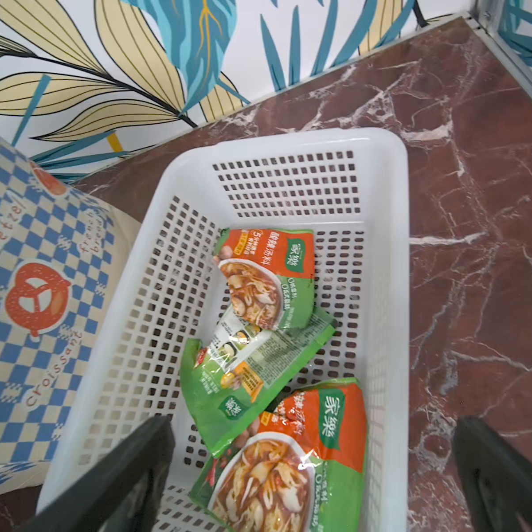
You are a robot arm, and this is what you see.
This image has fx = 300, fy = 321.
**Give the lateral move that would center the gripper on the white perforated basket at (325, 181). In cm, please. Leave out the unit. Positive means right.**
1.4

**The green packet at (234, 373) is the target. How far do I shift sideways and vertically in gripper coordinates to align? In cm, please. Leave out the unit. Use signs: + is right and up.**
(-8.2, -14.9)

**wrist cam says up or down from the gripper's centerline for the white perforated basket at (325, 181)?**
up

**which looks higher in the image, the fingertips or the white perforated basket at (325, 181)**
the white perforated basket at (325, 181)

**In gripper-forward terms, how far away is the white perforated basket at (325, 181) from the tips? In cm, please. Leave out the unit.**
27.4

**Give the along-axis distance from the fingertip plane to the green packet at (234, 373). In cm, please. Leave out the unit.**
16.7

